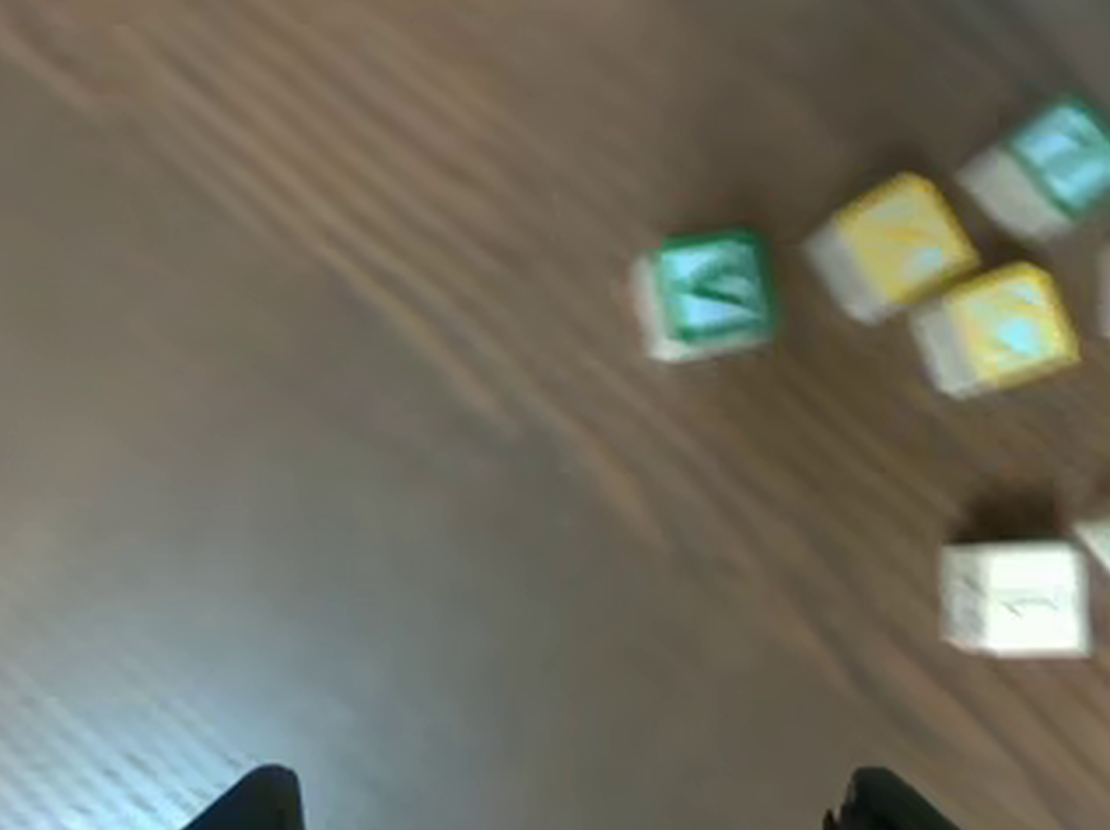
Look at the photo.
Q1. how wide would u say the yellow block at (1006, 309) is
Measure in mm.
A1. I'd estimate 31 mm.

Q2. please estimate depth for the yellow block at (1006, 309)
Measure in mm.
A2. I'd estimate 337 mm.

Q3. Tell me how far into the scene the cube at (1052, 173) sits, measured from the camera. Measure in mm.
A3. It's 342 mm away.

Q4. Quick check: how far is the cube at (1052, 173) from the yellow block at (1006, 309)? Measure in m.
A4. About 0.045 m.

